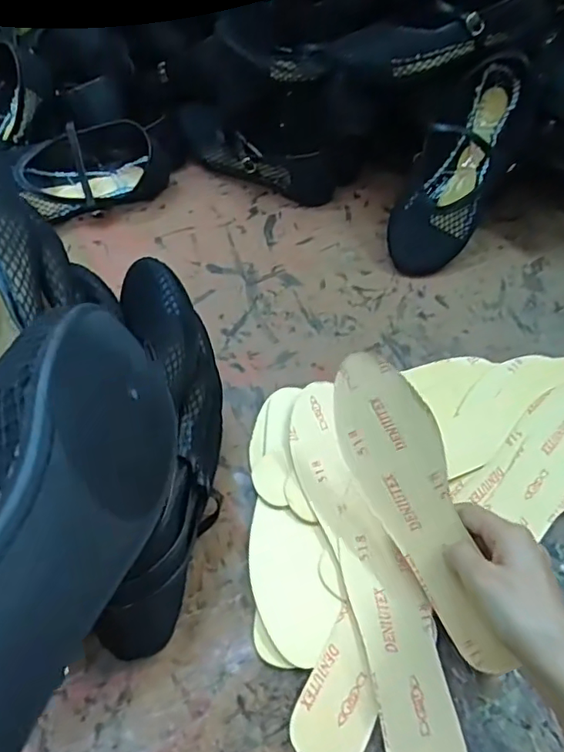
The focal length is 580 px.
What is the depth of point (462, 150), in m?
0.603
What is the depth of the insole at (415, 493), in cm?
42.4
